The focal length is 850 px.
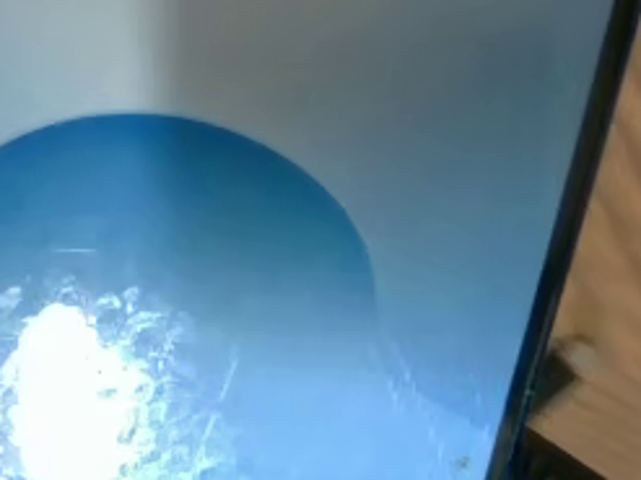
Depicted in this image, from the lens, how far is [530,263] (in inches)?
3.17

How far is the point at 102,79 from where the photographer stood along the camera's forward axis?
0.065 metres

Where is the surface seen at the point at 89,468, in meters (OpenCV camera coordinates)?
(-0.023, 0.023, 0.084)

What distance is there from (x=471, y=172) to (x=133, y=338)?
33 mm

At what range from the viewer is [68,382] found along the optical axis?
0.078 metres

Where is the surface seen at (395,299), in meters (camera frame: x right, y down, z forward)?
(0.006, 0.005, 0.080)

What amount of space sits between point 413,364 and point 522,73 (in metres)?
0.029

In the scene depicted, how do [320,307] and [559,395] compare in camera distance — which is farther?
[559,395]

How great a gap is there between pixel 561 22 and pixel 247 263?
3.2 cm

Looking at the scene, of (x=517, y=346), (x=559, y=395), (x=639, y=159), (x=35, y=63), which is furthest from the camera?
(x=559, y=395)

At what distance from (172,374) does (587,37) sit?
4.6 centimetres

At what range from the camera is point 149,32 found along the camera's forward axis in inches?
2.49

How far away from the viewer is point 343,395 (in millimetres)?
84

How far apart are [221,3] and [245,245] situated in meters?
0.021

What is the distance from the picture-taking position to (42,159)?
6.7 centimetres

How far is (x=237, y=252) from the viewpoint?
7.5 cm

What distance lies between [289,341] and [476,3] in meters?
0.034

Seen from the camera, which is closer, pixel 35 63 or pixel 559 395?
pixel 35 63

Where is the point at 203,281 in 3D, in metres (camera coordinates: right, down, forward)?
(-0.011, 0.004, 0.075)

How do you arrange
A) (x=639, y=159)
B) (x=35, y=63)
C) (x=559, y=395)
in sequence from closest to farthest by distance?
(x=35, y=63), (x=639, y=159), (x=559, y=395)

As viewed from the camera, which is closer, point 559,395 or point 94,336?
point 94,336

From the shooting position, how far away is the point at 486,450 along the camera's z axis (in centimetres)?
9.1

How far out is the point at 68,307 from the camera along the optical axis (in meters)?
0.074
